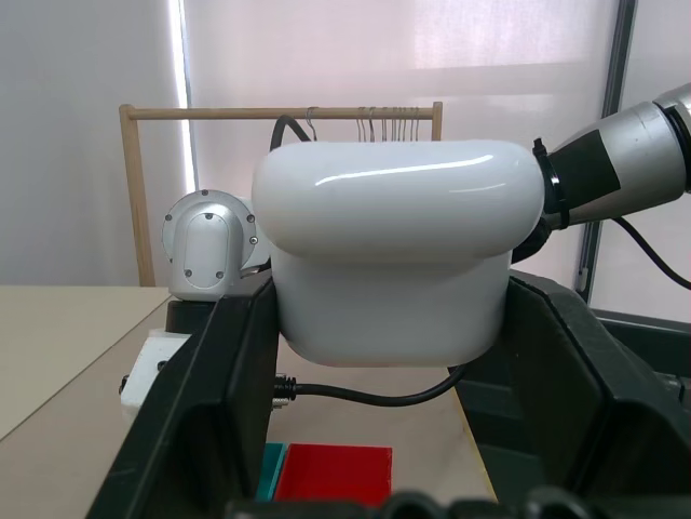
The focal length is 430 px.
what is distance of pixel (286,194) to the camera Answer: Depth: 7.4 centimeters.
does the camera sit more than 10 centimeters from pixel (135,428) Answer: no
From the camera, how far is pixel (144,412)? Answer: Roughly 6.3 centimeters from the viewpoint.
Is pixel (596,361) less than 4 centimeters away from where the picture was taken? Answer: no
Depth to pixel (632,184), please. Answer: Depth: 28.7 centimeters.
